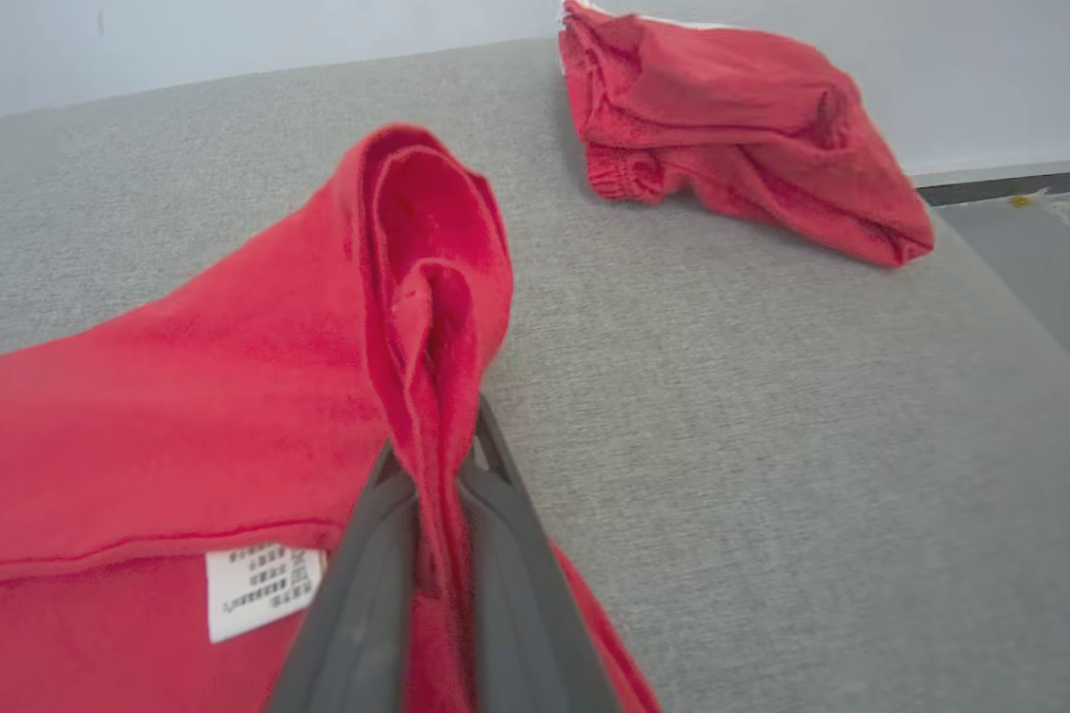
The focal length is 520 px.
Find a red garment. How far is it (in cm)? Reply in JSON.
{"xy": [717, 111], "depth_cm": 17.9}
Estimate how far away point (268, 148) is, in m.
0.260
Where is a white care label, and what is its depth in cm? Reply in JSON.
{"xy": [266, 575], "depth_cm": 13.7}
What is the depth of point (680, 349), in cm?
18.1
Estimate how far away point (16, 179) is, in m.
0.262
